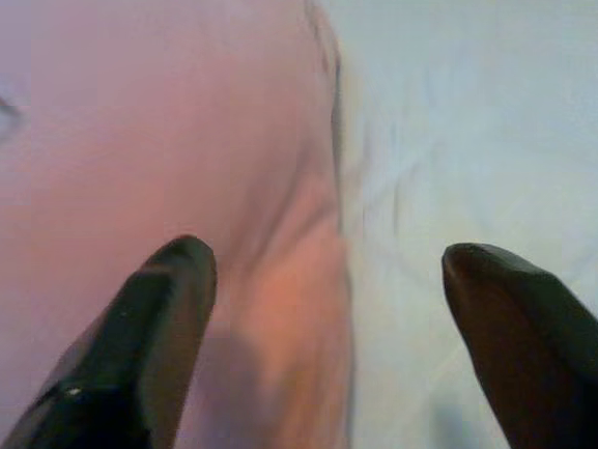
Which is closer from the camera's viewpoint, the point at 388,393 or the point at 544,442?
the point at 544,442

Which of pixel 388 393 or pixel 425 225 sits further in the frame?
pixel 425 225

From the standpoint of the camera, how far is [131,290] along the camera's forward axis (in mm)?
74

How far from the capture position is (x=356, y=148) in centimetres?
31.2

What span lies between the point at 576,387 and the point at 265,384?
101 mm

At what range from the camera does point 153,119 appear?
15.2cm

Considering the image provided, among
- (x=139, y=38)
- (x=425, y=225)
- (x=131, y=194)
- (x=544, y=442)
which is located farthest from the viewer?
(x=425, y=225)

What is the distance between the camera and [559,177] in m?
0.238

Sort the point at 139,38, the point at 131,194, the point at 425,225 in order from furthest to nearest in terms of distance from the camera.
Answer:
the point at 425,225 → the point at 139,38 → the point at 131,194

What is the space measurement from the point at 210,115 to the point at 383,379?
5.31 inches

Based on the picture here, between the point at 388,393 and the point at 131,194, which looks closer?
the point at 131,194

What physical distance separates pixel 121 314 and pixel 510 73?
14.13 inches

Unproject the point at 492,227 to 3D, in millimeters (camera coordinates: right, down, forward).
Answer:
(104, 2, 225)

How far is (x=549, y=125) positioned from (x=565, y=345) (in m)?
0.257

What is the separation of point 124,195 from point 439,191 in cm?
18.6

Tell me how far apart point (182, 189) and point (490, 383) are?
11.0cm

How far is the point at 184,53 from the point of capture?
17.6cm

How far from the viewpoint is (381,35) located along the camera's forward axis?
1.506 feet

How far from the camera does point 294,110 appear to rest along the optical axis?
0.202 metres

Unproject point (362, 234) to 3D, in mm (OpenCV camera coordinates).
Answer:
(37, 6, 246)

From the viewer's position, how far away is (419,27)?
1.475 feet

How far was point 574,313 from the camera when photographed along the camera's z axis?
6.8cm

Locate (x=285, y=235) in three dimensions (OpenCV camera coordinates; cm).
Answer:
(-0.6, 0.5, 17.3)
